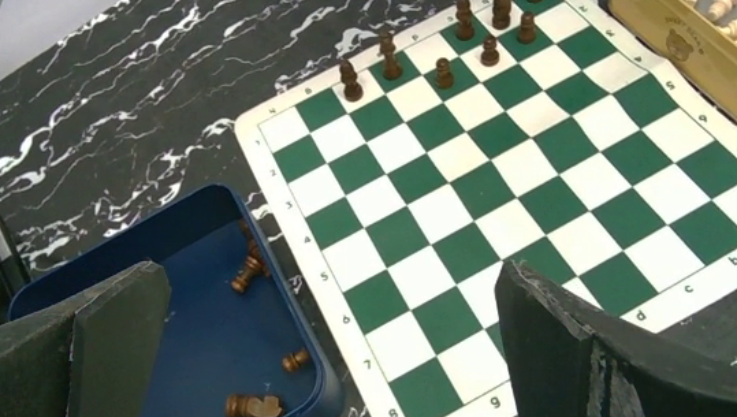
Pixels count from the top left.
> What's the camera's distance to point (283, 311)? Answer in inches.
17.1in
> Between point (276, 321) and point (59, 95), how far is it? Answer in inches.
14.4in
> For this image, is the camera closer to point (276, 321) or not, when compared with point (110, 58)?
yes
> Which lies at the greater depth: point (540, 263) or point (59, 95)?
point (59, 95)
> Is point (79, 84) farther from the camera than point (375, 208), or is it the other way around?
point (79, 84)
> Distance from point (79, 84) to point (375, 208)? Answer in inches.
14.2in
